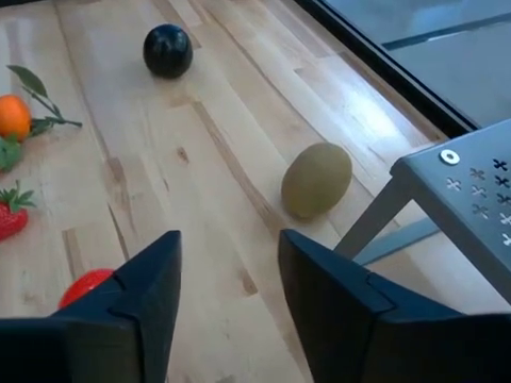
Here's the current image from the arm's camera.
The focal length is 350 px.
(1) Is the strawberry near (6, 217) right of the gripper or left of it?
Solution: Relative to my fingers, the strawberry near (6, 217) is on my left.
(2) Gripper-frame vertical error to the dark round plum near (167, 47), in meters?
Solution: For the arm to point straight at the dark round plum near (167, 47), its up/down shift in the end effector's frame is 0.068 meters up.
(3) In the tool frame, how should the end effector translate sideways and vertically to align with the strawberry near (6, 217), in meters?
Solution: To center the strawberry near (6, 217) on the tool axis, the gripper moves 0.168 meters left and 0.062 meters down.
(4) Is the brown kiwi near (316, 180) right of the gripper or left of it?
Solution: Relative to my fingers, the brown kiwi near (316, 180) is on my right.
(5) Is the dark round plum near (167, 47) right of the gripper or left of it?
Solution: Relative to my fingers, the dark round plum near (167, 47) is on my left.
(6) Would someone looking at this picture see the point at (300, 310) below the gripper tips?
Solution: Yes.
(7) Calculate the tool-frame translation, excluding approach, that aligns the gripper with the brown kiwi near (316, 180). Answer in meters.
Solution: The in-plane displacement from the gripper axis to the brown kiwi near (316, 180) amounts to 0.080 meters right and 0.037 meters down.
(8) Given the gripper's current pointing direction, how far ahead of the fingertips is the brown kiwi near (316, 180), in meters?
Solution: Ignoring sideways offset, the brown kiwi near (316, 180) is ahead of the fingertips along the tool axis by 0.171 meters.
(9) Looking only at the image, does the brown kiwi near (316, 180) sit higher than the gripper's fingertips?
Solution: Yes.
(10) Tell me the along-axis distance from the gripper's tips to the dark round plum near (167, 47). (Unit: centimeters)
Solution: Ignoring sideways offset, the dark round plum near (167, 47) is ahead of the fingertips along the tool axis by 32.4 centimeters.
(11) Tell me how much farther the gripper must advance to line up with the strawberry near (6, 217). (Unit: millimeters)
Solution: For the fingertips to be even with the strawberry near (6, 217), the arm must advance 153 millimeters.
